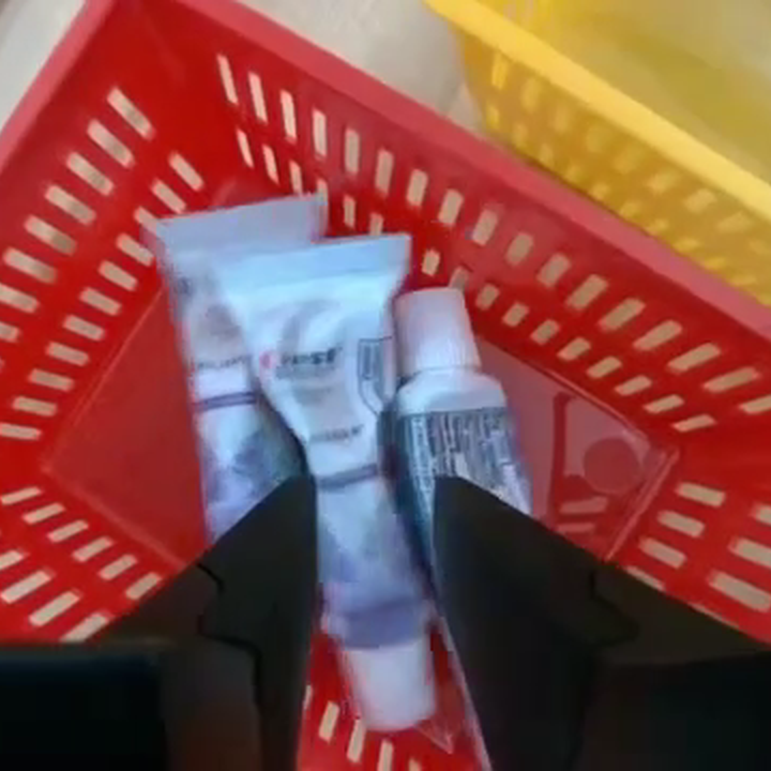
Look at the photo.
Which way must you shift to be aligned with the red basket at (11, 386): left or right? Tell me briefly.
=> left
Distance from the jaw tips to the red basket at (11, 386) along the approach axis? Tell me briefly.
=> 42 mm forward.
